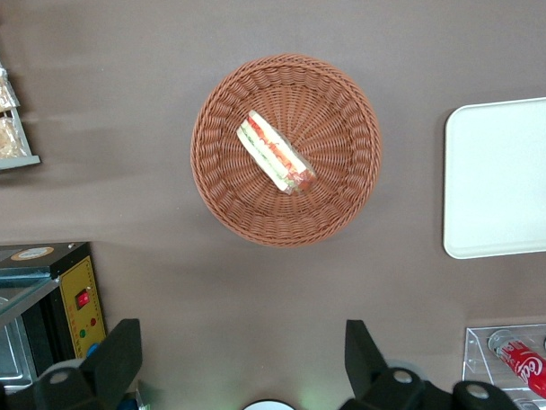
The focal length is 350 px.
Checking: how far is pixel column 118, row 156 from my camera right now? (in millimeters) 595
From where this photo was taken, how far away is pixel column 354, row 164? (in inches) 22.4
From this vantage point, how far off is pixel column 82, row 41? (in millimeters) 555
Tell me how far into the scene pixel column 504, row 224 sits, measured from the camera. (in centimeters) 61.3
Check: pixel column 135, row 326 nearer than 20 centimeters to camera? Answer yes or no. Yes
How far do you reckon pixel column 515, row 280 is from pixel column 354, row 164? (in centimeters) 38.4
